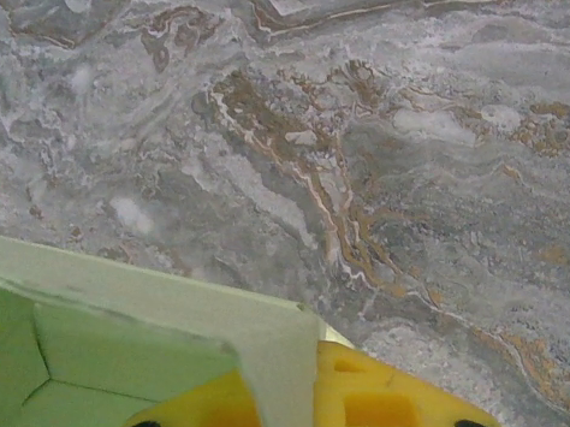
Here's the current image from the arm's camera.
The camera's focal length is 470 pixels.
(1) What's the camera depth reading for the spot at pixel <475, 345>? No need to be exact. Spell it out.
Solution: one hundred seventy-nine millimetres
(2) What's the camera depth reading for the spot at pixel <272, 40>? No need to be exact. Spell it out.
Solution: two hundred sixty-two millimetres
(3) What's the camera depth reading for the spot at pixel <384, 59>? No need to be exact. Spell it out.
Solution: two hundred thirty-six millimetres
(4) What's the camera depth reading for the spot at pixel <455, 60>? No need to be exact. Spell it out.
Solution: two hundred twenty-four millimetres
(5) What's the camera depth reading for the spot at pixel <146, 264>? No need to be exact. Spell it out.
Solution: two hundred thirty-five millimetres
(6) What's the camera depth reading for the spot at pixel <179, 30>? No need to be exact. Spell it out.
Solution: two hundred eighty-seven millimetres
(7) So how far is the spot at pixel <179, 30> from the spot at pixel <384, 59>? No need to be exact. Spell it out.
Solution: one hundred thirty-one millimetres
